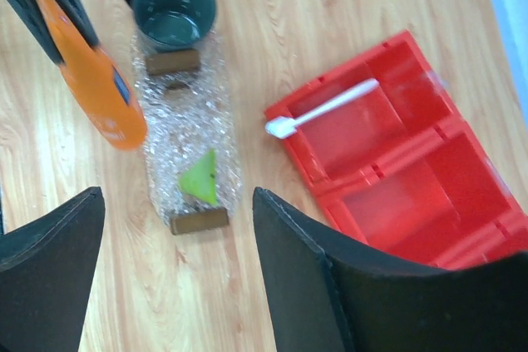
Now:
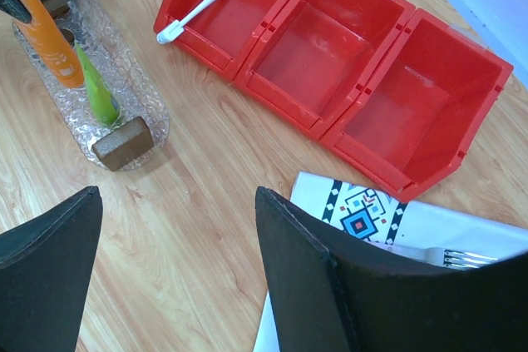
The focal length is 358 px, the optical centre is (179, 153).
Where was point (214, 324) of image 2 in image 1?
out of view
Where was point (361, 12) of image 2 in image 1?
[463, 183]
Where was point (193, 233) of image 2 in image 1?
[217, 316]
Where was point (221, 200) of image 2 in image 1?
[255, 296]
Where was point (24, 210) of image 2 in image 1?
hidden
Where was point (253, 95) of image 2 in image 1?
[329, 218]
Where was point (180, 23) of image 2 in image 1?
[293, 122]
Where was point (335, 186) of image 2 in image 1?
hidden
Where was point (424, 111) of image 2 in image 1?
hidden
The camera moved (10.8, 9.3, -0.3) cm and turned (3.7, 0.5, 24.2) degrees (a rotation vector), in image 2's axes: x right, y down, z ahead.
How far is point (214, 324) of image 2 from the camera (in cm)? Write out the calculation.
Match in image 1: out of view, so can't triangulate
Depth by eye: about 39.8 cm
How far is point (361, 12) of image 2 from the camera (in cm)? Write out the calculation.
Match in image 1: (463, 183)
Lens distortion: small
Corrected for the turn = (463, 183) rotated by (-3.7, -0.5, -24.2) degrees = (449, 88)
Parallax in x = 449 - 361 = 88 px
Pixels from centre = 449 - 179 = 270 px
Depth = (focal length * move right - pixels from centre * move ahead) / parallax = (358 * 10.8 - 270 * (-0.3)) / 88 = (3866.4 - (-81)) / 88 = 3947.4 / 88 = 44.9 cm
